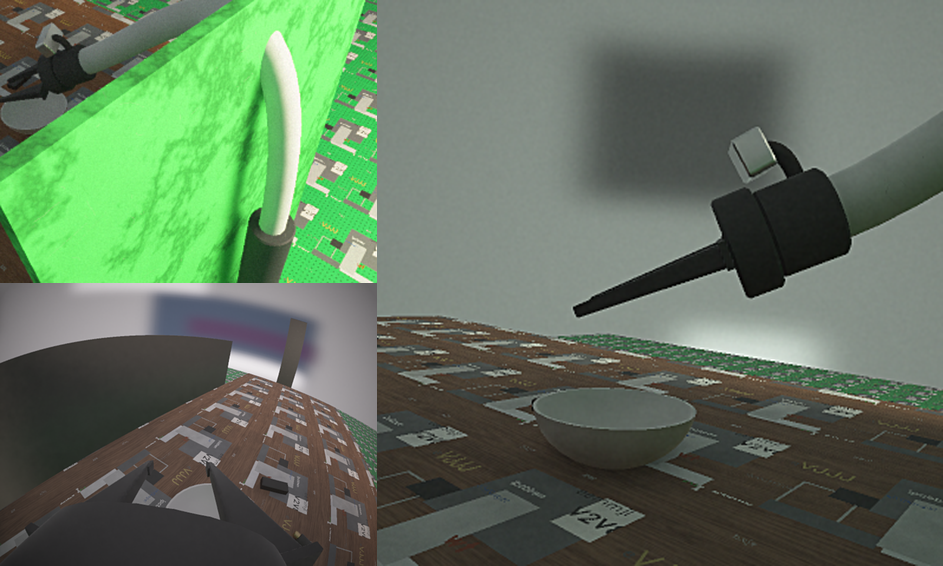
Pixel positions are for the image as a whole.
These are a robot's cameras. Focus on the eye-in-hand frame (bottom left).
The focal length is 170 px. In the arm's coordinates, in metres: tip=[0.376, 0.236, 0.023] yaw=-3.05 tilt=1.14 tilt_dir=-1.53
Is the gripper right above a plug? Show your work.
Plug: pixel (301, 538)
Going straight down, the gripper lands at: (174, 517)
Error right in the picture ≈ 0.220 m
Error up in the picture ≈ -0.057 m
Picture right, in the arm's axes = (cos(yaw), sin(yaw)) = (cos(-3.05), sin(-3.05)) = (-0.996, -0.091)
Picture up, in the arm's axes = (-sin(yaw), cos(yaw)) = (0.091, -0.996)
Move = error right × picture right + error up × picture up = 0.220 × (-0.996, -0.091) + (-0.057) × (0.091, -0.996) = (-0.224, 0.037) m
Target = tip + move = (0.376, 0.236) + (-0.224, 0.037) = (0.152, 0.273) m
Distance to move = √((-0.224)² + 0.037²) = 0.227 m
Lined up (within 0.02 m)? 0.227 ≥ 0.02, so no
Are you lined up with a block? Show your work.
Block: pixel (273, 486)
Going straight down, the gripper lands at: (174, 517)
Error right in the picture ≈ 0.202 m
Error up in the picture ≈ 0.072 m
Picture right, in the arm's axes = (cos(yaw), sin(yaw)) = (cos(-3.05), sin(-3.05)) = (-0.996, -0.091)
Picture up, in the arm's axes = (-sin(yaw), cos(yaw)) = (0.091, -0.996)
Move = error right × picture right + error up × picture up = 0.202 × (-0.996, -0.091) + 0.072 × (0.091, -0.996) = (-0.195, -0.090) m
Target = tip + move = (0.376, 0.236) + (-0.195, -0.090) = (0.181, 0.146) m
Distance to move = √((-0.195)² + (-0.090)²) = 0.215 m
Lined up (within 0.02 m)? 0.215 ≥ 0.02, so no
